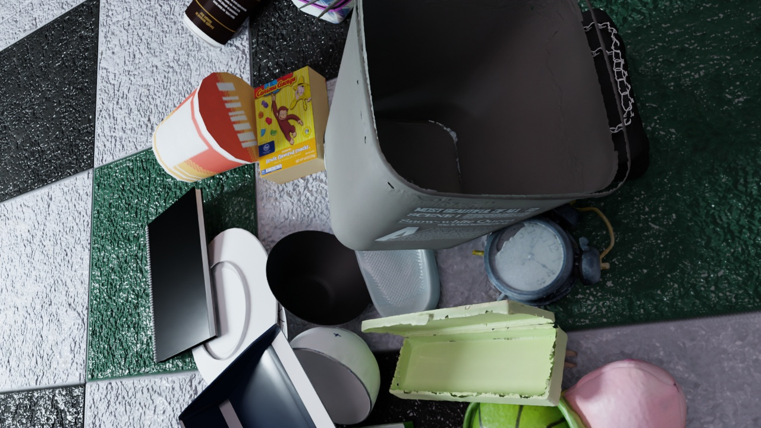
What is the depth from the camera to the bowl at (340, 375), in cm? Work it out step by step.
Edges: (313, 327), (365, 419)
Actual size parallel to the image plane ≈ 11.5 cm
Size in pixels = √((365 - 313)² + (419 - 327)²) = 106 px
Focal length ≈ 550 px
Distance from the camera = focal length × actual size / size in pixels = 550 × 11.5 / 106 = 59.7 cm
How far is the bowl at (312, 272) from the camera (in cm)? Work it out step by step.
Edges: (267, 279), (364, 279)
Actual size parallel to the image plane ≈ 11.2 cm
Size in pixels = 364 - 267 = 97 px
Distance from the camera = focal length × actual size / size in pixels = 550 × 11.2 / 97 = 63.5 cm
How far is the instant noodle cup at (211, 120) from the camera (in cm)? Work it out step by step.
Edges: (210, 73), (210, 176)
Actual size parallel to the image plane ≈ 13.9 cm
Size in pixels = 176 - 73 = 103 px
Distance from the camera = focal length × actual size / size in pixels = 550 × 13.9 / 103 = 74.2 cm
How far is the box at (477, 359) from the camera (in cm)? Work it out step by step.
Edges: (361, 330), (566, 341)
Actual size parallel to the image plane ≈ 18.9 cm
Size in pixels = √((566 - 361)² + (341 - 330)²) = 205 px
Distance from the camera = focal length × actual size / size in pixels = 550 × 18.9 / 205 = 50.7 cm
